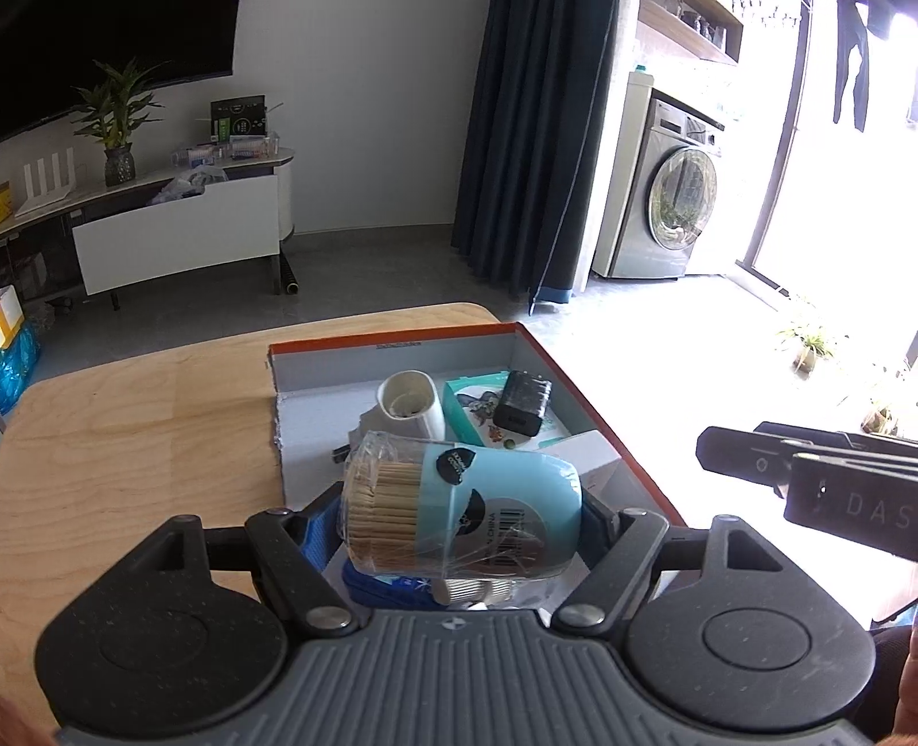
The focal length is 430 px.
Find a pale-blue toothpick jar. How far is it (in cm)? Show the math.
Position in the image: (463, 511)
Edges: (342, 500), (580, 523)
Apparent size = sqrt((580 - 342)**2 + (523 - 500)**2) = 239 px
Physical size ~ 6.4 cm
Depth = focal length * physical size / apparent size = 430 * 6.4 / 239 = 11.5 cm
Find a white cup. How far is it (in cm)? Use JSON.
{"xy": [409, 401], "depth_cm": 28.2}
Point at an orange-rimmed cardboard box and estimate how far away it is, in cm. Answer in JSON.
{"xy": [568, 404], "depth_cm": 32.3}
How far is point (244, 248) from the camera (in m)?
1.002
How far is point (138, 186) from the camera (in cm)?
81.2
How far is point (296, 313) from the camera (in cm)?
116.2
